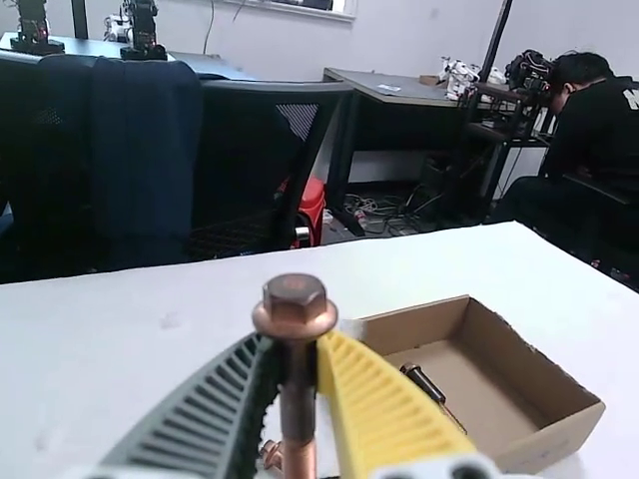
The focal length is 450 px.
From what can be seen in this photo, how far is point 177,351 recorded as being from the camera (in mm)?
412

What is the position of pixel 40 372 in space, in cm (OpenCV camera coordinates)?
(-23.7, 11.1, 38.1)

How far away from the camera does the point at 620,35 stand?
195.3 centimetres

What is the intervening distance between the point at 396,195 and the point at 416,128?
1.367 feet

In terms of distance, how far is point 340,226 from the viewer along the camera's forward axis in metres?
2.00

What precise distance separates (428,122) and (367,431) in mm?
2247

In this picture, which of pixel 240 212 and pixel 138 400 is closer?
pixel 138 400

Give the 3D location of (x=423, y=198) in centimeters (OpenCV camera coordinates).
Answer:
(52.1, -21.9, 229.1)

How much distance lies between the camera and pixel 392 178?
2.42 meters

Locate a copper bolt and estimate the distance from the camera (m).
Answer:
(293, 359), 0.116 m

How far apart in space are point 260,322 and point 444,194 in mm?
2059

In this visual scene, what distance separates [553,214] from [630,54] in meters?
1.02

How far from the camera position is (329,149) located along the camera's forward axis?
6.366ft

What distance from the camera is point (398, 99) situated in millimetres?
1785

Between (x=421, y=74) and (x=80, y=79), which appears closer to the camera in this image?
(x=80, y=79)

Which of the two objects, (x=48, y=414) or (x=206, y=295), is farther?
(x=206, y=295)

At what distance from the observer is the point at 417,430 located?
0.264 feet

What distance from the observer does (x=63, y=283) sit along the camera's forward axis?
0.49 m
